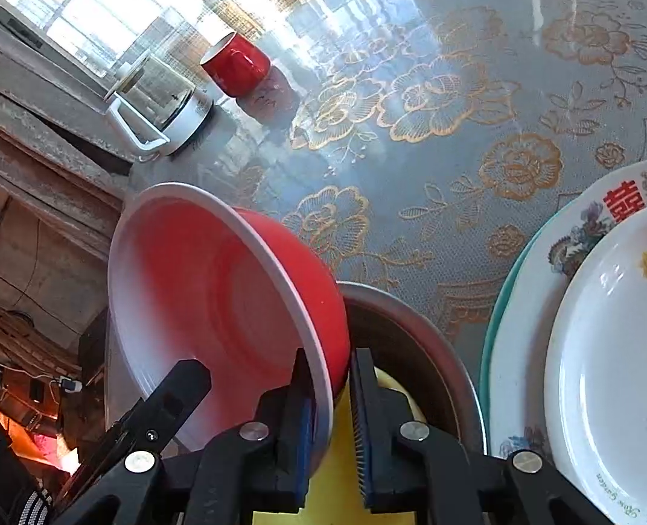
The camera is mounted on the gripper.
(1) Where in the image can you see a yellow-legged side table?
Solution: I can't tell, because I don't see any yellow-legged side table.
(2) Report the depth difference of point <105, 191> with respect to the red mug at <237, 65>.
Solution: 20.1 in
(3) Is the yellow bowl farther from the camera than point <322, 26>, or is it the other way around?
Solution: Point <322, 26>
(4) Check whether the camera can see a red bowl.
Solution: Yep
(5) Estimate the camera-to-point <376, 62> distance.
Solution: 14.5 in
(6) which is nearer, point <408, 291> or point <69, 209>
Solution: Point <408, 291>
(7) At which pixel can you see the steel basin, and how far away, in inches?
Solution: <436, 351>, 5.6 in
